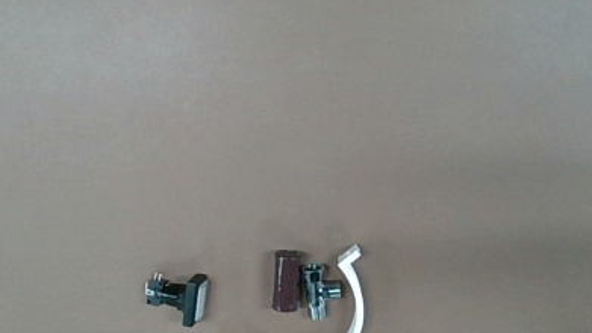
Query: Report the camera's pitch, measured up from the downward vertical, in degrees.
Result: 7
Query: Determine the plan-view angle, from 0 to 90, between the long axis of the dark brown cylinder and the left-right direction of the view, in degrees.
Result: 90
